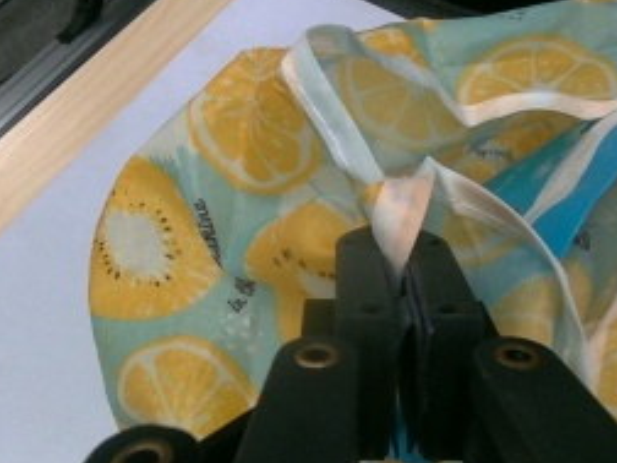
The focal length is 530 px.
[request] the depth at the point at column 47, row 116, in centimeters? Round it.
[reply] 42 cm.
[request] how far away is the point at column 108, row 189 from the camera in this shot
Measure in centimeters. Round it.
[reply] 38 cm.
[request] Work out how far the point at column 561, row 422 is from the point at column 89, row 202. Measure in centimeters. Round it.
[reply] 37 cm.
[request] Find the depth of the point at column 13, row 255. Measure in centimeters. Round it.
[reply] 35 cm.
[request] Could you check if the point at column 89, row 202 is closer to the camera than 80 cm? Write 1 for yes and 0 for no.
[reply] 1
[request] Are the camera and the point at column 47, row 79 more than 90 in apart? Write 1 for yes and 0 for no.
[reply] 0
